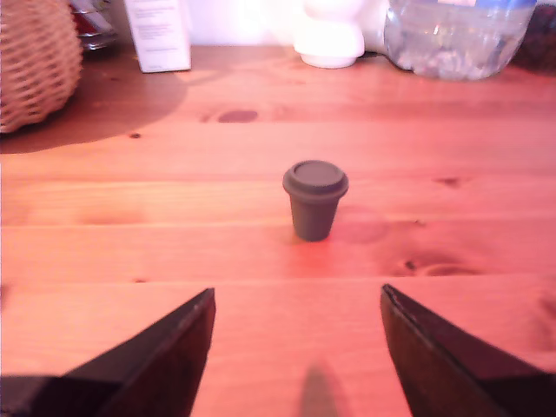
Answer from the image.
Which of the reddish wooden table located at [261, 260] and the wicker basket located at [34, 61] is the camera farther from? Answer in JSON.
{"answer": "wicker basket"}
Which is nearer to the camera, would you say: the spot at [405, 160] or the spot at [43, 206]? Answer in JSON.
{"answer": "spot at [43, 206]"}
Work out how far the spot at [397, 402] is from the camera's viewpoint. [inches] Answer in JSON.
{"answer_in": 6.2}
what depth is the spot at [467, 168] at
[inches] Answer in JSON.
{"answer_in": 11.5}
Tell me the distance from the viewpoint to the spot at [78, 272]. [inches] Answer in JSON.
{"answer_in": 8.4}
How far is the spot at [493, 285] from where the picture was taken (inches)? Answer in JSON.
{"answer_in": 8.1}
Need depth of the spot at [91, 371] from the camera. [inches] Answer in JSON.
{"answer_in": 3.3}
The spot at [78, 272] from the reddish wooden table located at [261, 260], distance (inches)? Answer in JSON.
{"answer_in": 3.8}
